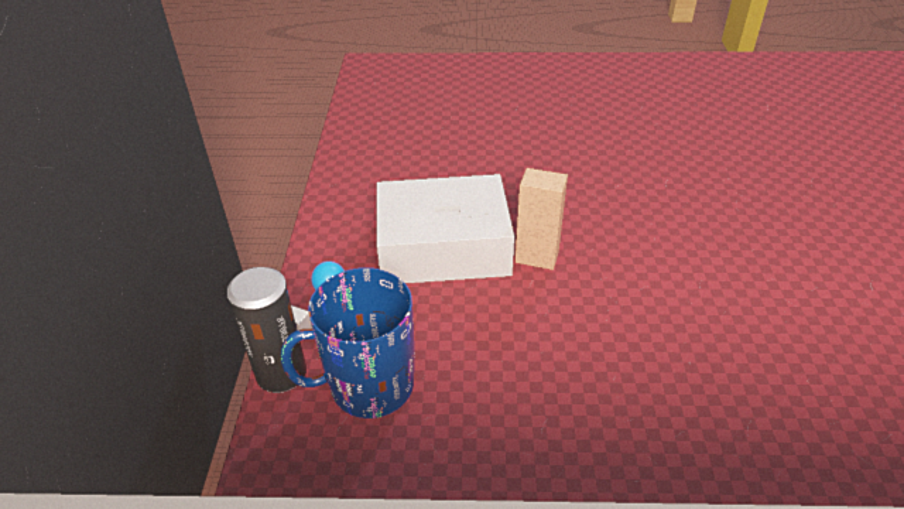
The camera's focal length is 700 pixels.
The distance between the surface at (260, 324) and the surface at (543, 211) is 33.4 cm.
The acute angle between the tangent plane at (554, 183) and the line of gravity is 88°.
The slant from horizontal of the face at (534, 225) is 90°.
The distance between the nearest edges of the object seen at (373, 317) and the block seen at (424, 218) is 9.8 cm.
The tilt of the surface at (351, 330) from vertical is 3°.
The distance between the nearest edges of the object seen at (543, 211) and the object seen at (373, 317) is 19.2 cm.
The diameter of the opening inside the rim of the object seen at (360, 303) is 9.2 cm.
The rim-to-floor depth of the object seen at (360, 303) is 11.2 cm.
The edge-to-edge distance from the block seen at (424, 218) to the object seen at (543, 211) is 0.7 cm.
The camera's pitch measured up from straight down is 47°.
